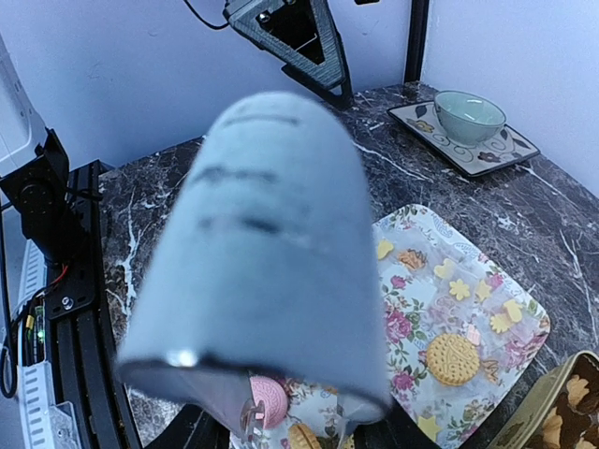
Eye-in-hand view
Relative to the golden cookie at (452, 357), is the camera's pointing error a leftward one?
a: no b: yes
b
If the goal is to get the gold tin at (525, 425) farther from the photo's vertical midline, should I tap its right or left side?
a: right b: left
b
To put the gold tin at (525, 425) at the image centre by sliding the object itself, should it move left or right?
a: right b: left
b
Would nudging the camera rightward bring the golden cookie closer to the middle of the view?
a: yes b: no
a
